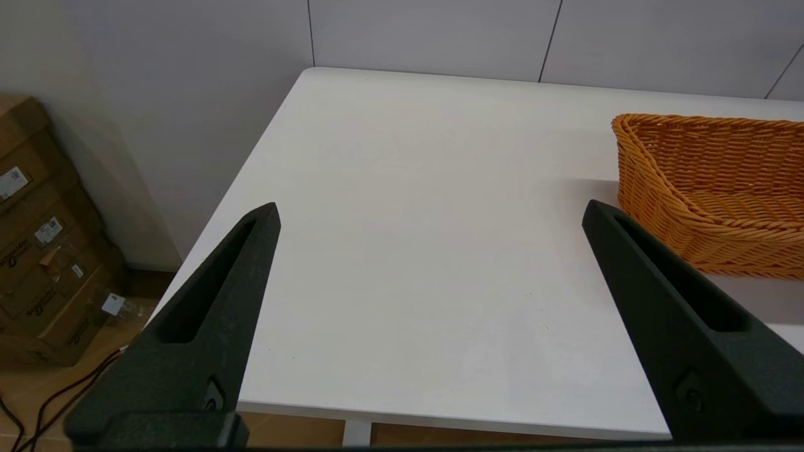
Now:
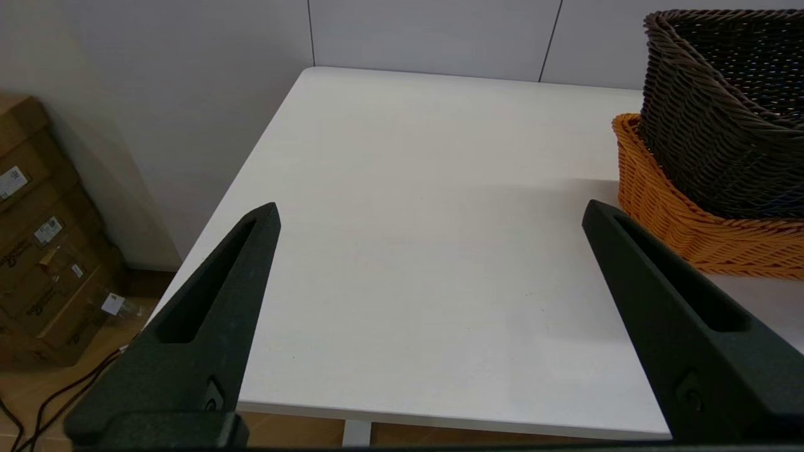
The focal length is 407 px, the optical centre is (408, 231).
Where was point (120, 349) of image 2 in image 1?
[121, 349]
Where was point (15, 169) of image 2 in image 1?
[15, 170]
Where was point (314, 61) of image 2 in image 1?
[314, 61]
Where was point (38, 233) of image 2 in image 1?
[38, 234]
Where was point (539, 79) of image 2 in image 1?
[539, 79]
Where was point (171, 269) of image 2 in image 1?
[171, 269]
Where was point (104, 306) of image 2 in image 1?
[104, 307]
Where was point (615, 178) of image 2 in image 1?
[615, 178]
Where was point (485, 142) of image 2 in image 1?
[484, 142]
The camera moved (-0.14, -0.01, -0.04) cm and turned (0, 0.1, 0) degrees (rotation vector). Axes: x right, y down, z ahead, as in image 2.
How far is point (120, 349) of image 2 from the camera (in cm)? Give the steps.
In image 1: (121, 349)
Lens distortion: small
Corrected for the turn = (121, 349) rotated by (0, -0.1, 0) degrees = (120, 349)
Parallax in x = 120 - 120 = 0 px, too small to triangulate
Depth ≈ 98.5 cm
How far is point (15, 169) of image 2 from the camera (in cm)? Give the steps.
In image 1: (15, 170)
Lens distortion: small
Corrected for the turn = (15, 170) rotated by (0, -0.1, 0) degrees = (14, 170)
Parallax in x = 14 - 15 = -1 px, too small to triangulate
Depth ≈ 75.8 cm
